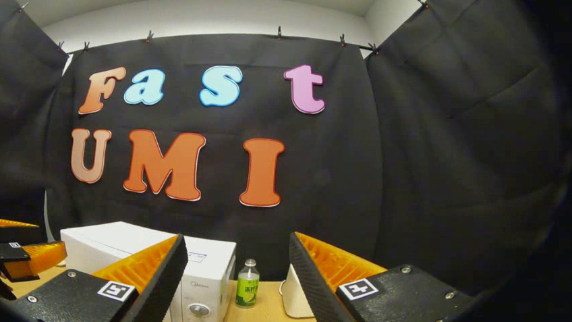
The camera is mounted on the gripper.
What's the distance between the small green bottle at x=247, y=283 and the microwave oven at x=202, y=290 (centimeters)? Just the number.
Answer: 21.7
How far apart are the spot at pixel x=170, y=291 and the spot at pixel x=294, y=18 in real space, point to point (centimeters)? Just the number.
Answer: 234.5
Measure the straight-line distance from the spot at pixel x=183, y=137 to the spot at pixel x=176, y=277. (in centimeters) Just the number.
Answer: 73.7
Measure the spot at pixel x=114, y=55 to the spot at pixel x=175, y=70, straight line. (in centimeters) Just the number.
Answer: 47.7
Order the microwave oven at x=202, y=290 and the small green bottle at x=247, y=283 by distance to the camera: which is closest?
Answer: microwave oven
